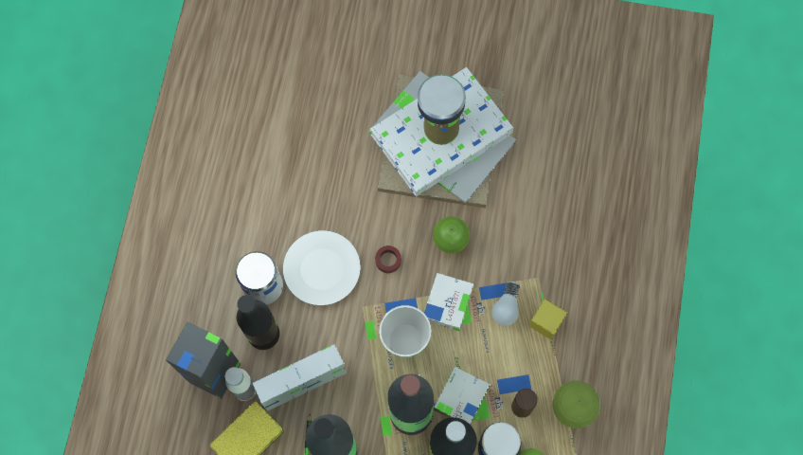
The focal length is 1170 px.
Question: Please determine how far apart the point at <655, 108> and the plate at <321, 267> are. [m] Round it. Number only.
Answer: 0.7

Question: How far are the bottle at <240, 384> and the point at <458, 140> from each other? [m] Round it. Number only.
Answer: 0.6

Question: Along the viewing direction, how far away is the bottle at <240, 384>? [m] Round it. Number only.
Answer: 2.0

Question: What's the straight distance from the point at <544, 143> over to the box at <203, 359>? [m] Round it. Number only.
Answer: 0.8

